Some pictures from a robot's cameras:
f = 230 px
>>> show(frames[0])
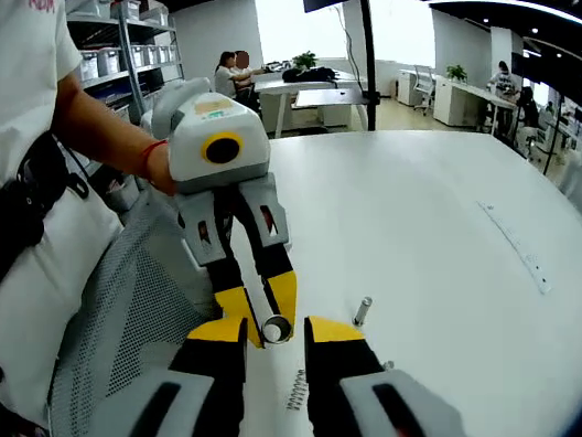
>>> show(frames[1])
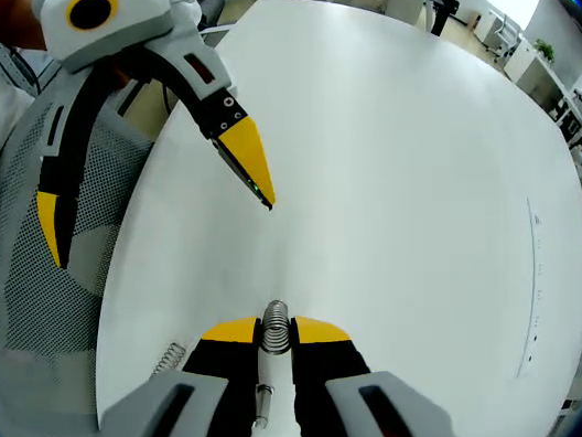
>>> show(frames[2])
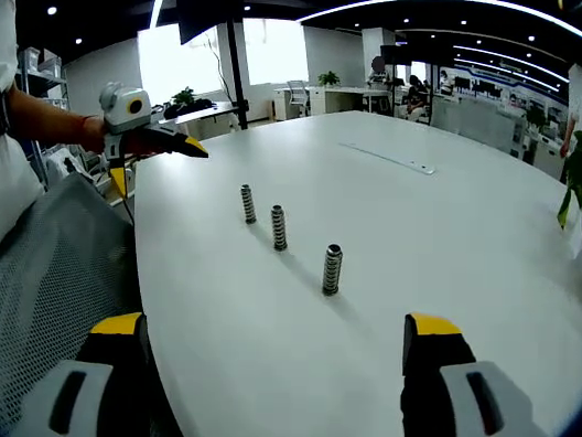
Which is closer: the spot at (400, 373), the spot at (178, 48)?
spot at (400, 373)
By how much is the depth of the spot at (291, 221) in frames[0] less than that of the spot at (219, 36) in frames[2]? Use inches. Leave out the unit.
119.2
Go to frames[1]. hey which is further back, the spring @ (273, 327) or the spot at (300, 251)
spot at (300, 251)
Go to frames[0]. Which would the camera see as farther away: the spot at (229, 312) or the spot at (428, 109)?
spot at (428, 109)
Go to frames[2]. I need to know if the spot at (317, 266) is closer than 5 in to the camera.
no
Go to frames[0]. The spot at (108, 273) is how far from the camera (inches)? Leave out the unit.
7.9
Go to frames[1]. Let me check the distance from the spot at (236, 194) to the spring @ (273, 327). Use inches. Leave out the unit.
5.7
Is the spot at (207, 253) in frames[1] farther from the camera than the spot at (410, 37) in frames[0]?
no
